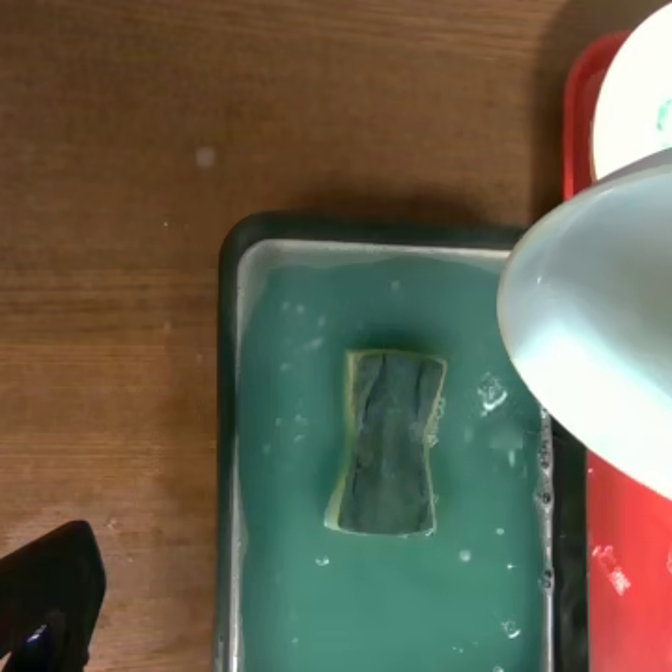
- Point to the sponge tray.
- 245,469
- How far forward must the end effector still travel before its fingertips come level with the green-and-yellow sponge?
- 16.9 cm
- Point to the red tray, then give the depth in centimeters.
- 626,560, 35.6 cm
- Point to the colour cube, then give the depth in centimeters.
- no colour cube in view
